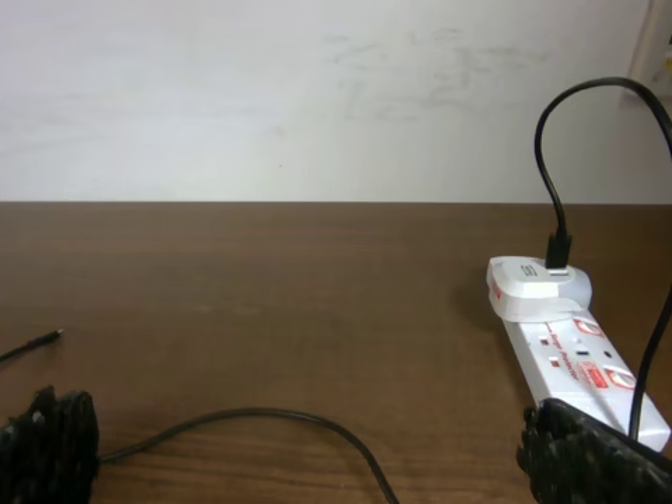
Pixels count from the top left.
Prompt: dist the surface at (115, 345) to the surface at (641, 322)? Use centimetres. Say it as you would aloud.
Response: Forty-five centimetres

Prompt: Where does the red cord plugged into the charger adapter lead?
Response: The cord is black, not red; it loops off to the right.

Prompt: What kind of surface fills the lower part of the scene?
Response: A brown wood-grain tabletop

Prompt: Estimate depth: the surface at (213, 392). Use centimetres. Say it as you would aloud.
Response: Thirty-three centimetres

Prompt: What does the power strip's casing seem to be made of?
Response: The casing seems to be made of hard plastic.

